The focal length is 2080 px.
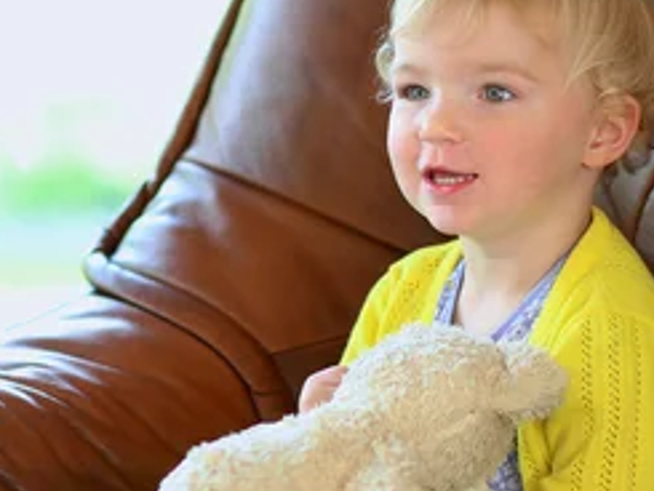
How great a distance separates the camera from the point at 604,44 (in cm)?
165

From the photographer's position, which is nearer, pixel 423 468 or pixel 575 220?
pixel 423 468

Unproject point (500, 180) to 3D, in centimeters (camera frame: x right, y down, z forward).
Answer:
(14, -5, 164)

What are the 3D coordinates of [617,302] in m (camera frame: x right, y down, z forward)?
(0.22, 0.04, 1.59)

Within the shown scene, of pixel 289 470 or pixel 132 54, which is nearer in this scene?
pixel 289 470

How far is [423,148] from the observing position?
1643mm

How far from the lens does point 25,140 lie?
8.24 ft

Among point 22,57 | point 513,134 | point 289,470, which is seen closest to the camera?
point 289,470

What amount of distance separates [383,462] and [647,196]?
1.87 ft

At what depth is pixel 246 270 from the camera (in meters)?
1.94

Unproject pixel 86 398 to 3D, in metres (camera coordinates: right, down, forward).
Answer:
(-0.21, 0.13, 1.81)

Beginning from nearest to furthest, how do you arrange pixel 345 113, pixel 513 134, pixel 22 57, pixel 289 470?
pixel 289 470 → pixel 513 134 → pixel 345 113 → pixel 22 57

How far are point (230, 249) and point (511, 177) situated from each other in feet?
1.30

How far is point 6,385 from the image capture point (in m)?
1.79

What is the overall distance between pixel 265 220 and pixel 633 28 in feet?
1.45

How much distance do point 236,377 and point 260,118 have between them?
0.27 metres

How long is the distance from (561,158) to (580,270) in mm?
93

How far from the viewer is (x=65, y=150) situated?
2.57m

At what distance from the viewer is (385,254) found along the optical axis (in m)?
1.96

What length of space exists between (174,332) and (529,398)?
1.79 ft

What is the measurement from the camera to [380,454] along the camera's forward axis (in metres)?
1.38

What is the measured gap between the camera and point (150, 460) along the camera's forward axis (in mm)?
1808

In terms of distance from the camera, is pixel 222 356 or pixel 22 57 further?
pixel 22 57
